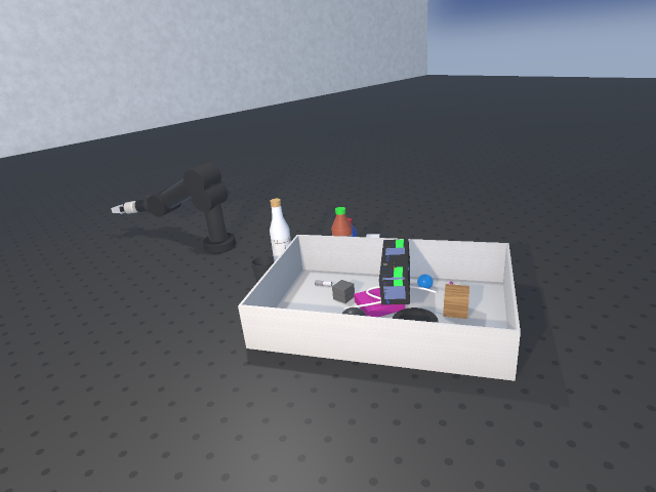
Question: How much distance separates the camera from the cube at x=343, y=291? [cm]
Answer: 122.5 cm

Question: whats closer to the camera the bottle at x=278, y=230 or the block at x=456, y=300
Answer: the block

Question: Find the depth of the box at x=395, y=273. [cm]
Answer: 111.6 cm

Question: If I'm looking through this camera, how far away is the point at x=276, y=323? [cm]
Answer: 104.6 cm

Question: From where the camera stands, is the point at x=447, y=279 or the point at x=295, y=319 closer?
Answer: the point at x=295, y=319

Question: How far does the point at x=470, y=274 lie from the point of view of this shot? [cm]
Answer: 128.7 cm

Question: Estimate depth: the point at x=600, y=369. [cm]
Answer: 94.0 cm

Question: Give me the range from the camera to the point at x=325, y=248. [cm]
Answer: 138.4 cm

